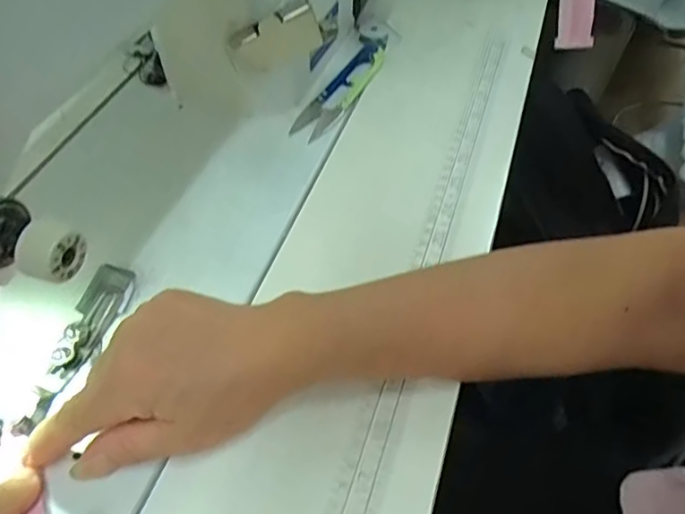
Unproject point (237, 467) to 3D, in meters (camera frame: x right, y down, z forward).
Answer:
(-0.047, 0.095, 0.254)

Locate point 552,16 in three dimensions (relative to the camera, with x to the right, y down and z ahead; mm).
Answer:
(200, -229, 539)

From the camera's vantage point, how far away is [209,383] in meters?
0.240

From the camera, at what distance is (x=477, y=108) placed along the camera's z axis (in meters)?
0.434

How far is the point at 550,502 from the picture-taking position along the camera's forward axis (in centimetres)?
45.0

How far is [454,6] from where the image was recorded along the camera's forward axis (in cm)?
52.0

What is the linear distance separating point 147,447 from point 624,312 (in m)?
0.223

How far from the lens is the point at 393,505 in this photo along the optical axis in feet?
1.595

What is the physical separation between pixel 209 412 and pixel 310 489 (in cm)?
5.8

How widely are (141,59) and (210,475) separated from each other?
0.350 metres

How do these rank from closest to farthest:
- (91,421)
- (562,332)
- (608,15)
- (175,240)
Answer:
1. (91,421)
2. (562,332)
3. (175,240)
4. (608,15)

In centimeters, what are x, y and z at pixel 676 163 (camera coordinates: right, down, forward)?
(35.7, -10.0, 60.4)

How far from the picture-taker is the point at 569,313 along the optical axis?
10.35 inches

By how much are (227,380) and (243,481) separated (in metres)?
0.048

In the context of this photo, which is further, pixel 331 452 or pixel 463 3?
pixel 463 3

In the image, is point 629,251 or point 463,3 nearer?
point 629,251

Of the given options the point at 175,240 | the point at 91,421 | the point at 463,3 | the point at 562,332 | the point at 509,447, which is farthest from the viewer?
the point at 463,3

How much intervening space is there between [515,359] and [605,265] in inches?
2.48

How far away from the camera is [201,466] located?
0.254 m

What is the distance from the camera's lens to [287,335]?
0.836 ft

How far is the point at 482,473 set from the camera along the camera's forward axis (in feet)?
1.540

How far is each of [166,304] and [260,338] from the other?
5.1 cm

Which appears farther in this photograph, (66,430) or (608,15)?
(608,15)
